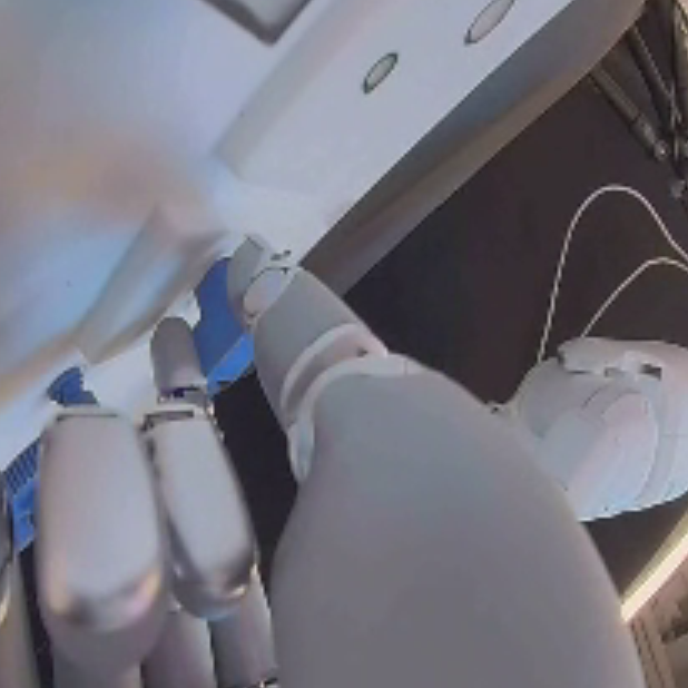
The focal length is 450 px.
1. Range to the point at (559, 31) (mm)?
About 254mm.
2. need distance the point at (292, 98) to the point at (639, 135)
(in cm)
Estimated: 70cm.
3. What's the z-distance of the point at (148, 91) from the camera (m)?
Close to 0.08m.
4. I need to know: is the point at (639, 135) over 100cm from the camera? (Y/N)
N
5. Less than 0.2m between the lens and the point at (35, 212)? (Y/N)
Y
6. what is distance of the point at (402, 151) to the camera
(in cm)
Depth: 24cm.
